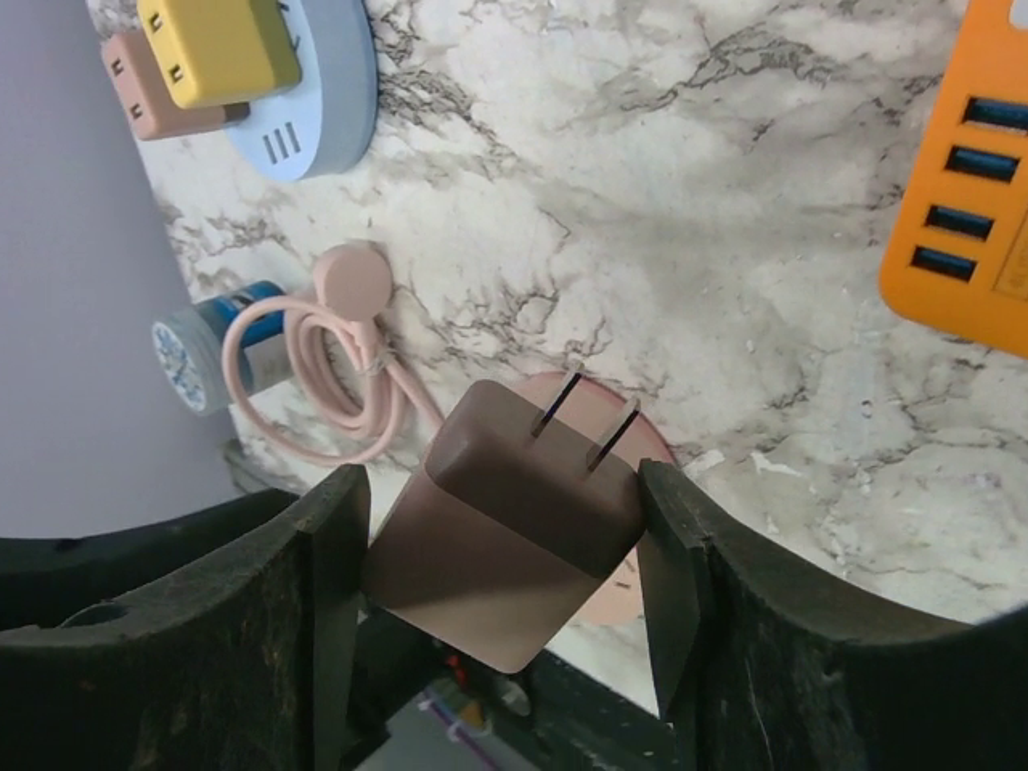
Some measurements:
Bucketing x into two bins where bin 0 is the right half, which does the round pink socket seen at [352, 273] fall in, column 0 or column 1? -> column 1
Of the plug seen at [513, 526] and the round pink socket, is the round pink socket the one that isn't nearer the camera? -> yes
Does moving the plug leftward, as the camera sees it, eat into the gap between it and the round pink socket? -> yes
